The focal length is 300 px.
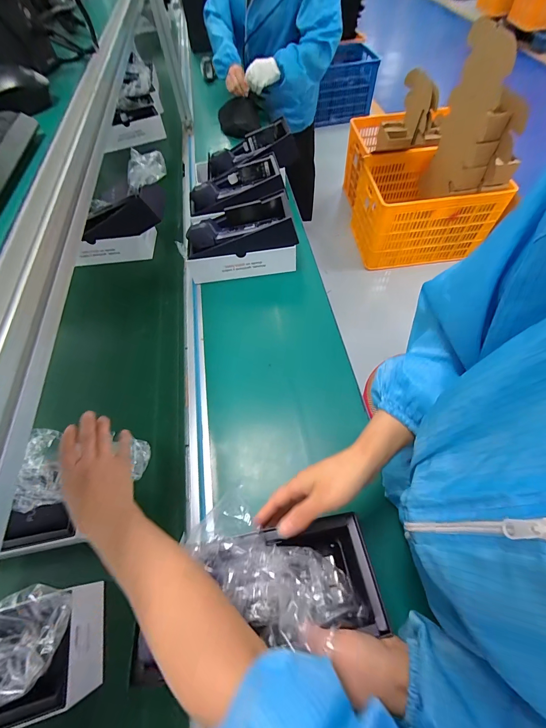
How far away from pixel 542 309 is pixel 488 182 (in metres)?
1.728

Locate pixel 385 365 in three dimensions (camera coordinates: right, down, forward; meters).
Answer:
(0.142, 0.002, 0.380)

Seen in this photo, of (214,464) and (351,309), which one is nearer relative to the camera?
(214,464)

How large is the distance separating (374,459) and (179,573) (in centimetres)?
22.1

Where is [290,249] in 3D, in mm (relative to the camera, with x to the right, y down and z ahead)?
(41, -268, 701)

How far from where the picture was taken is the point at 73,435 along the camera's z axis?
39.2 centimetres

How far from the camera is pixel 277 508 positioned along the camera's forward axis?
35.5 cm

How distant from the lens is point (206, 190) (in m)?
0.752

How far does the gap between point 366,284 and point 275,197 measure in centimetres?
111.2

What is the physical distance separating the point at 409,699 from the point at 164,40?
1.556 metres

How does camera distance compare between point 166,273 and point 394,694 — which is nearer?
point 394,694

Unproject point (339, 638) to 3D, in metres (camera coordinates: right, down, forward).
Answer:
(0.059, 0.242, 0.266)

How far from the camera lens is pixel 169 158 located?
42.15 inches

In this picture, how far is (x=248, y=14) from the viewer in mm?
1021

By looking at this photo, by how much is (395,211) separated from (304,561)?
1.530 metres

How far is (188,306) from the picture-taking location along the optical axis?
721 mm

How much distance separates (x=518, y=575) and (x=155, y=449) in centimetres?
52.5

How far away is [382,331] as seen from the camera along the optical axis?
1.828 meters

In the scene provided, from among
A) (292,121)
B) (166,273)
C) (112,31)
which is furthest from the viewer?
(292,121)

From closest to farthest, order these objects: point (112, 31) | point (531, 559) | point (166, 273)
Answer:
point (531, 559)
point (112, 31)
point (166, 273)

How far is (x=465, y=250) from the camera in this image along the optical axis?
1690 mm

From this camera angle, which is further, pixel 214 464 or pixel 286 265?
pixel 286 265

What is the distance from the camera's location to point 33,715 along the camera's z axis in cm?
34.5
